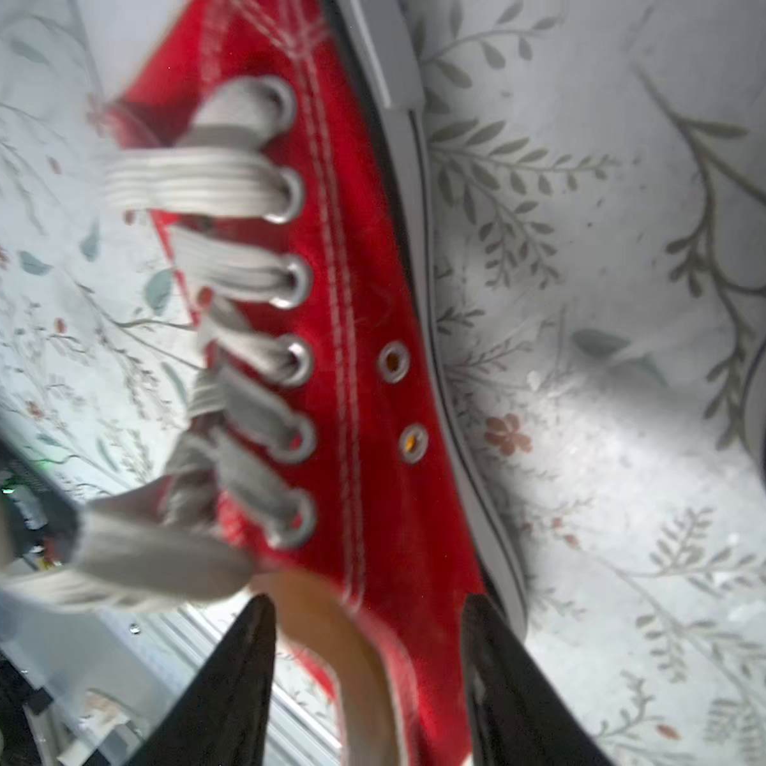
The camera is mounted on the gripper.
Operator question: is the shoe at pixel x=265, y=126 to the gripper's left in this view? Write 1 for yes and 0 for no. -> 1
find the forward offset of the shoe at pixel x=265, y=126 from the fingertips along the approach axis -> ~1.2 inches.
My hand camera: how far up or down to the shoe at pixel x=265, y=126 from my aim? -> 3.6 inches up.
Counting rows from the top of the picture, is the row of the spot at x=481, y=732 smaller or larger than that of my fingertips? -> Larger.
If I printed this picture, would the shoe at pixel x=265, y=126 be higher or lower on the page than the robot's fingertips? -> Higher.
